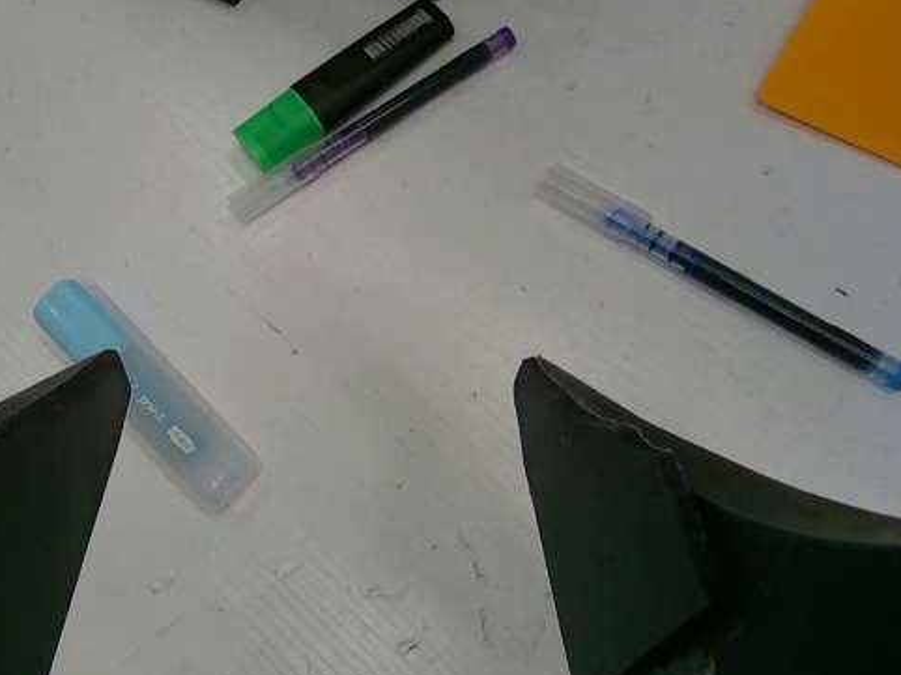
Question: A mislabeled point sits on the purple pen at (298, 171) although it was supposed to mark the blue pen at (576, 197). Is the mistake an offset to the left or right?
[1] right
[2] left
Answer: 2

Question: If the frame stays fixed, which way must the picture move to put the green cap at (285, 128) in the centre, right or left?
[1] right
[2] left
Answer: 1

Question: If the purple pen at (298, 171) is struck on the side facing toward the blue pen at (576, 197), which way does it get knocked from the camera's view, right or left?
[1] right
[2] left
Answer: 2

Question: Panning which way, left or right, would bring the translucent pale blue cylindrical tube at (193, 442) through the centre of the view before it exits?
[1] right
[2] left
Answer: 2

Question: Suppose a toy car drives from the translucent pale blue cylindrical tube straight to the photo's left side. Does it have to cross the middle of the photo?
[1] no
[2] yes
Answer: 1

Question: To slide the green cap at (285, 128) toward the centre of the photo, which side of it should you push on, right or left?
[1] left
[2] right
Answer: 1

